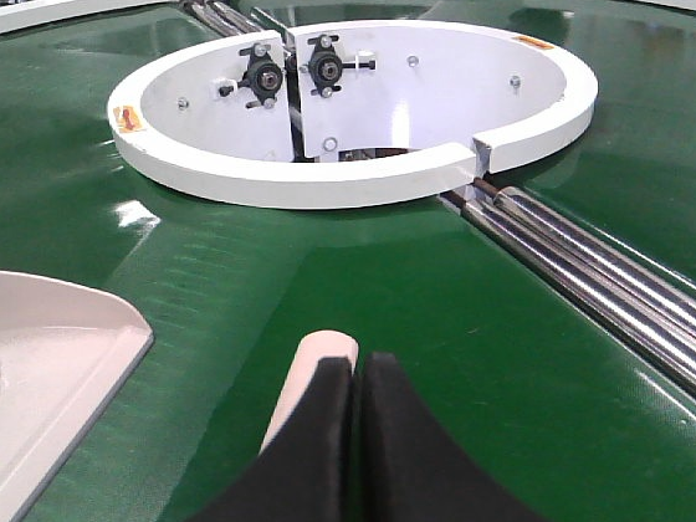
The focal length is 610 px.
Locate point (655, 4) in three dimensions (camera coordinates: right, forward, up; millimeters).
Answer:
(656, 1303, 549)

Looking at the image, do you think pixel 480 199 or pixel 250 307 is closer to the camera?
pixel 250 307

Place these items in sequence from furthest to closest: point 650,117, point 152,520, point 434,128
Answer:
1. point 434,128
2. point 650,117
3. point 152,520

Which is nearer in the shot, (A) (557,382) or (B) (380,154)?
(A) (557,382)

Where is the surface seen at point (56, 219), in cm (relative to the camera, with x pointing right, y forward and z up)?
(-29.3, 62.5, 4.2)

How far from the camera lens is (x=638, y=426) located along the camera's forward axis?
0.386 meters

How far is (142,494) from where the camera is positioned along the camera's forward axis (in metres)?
0.361

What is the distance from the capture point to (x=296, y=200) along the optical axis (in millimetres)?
608

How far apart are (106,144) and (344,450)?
2.517ft

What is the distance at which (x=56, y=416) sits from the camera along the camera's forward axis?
1.344 feet

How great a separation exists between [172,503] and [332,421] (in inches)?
11.82

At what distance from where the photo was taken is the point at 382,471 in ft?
0.276

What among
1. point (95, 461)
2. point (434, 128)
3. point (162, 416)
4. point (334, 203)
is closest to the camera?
point (95, 461)

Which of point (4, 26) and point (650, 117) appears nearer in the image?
point (650, 117)

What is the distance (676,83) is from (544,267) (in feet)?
1.827

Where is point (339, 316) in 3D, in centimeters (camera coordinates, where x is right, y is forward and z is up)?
(-0.6, 48.6, -4.4)

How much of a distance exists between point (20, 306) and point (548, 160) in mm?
551

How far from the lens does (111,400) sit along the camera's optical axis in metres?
0.423

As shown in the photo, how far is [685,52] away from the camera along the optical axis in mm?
1031

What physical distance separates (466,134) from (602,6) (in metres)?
0.503

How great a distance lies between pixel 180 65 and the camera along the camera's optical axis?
919 millimetres

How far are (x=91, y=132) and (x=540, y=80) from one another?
0.636 meters

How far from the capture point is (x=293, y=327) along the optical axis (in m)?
0.477
